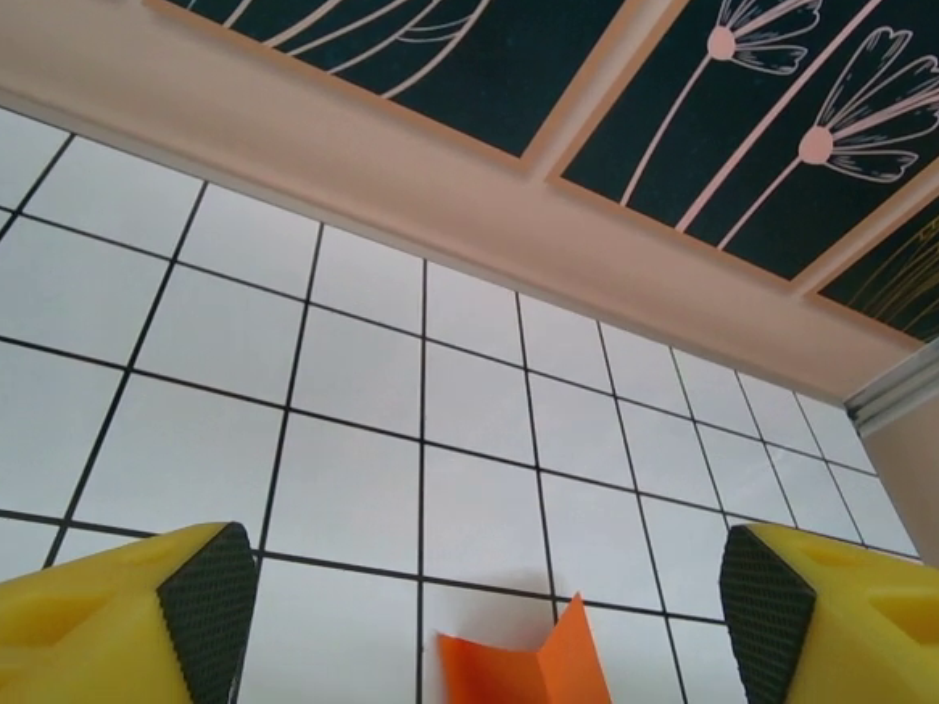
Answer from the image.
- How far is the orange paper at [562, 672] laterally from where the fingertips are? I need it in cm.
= 4.9 right
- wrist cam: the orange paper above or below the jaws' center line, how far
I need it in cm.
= 29.4 down
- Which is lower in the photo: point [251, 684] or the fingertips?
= point [251, 684]
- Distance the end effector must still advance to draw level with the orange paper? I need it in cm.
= 18.4
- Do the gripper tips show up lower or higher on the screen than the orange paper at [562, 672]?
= higher
